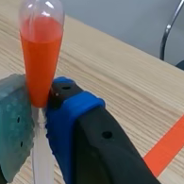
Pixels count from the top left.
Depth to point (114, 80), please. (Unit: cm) 39.9 cm
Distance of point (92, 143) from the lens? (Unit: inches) 3.3 in
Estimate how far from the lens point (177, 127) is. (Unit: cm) 35.2 cm
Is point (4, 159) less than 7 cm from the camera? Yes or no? No
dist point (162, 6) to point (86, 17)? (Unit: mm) 218 mm
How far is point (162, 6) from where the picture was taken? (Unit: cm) 100.7 cm
